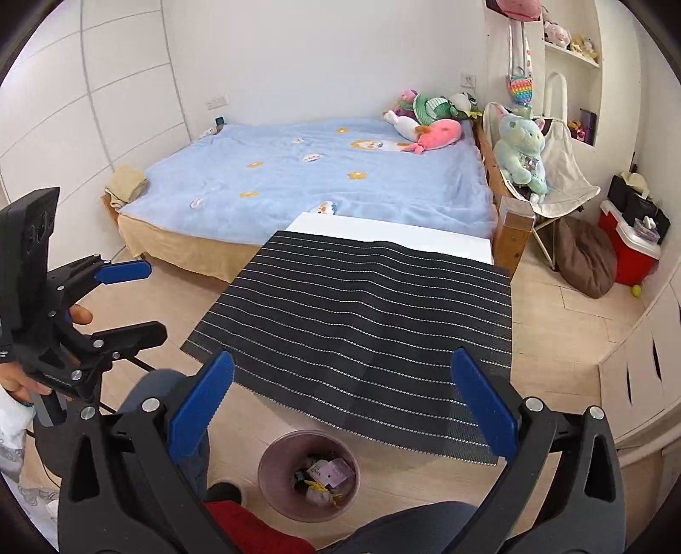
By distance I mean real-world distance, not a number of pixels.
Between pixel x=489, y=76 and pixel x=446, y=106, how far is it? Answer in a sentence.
Going straight from pixel x=446, y=106 to pixel x=489, y=76 covers 30.3 centimetres.
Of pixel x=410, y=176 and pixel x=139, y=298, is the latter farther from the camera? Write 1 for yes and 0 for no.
1
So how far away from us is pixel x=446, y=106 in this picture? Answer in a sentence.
From where the picture was taken, pixel x=446, y=106 is about 104.9 centimetres away.
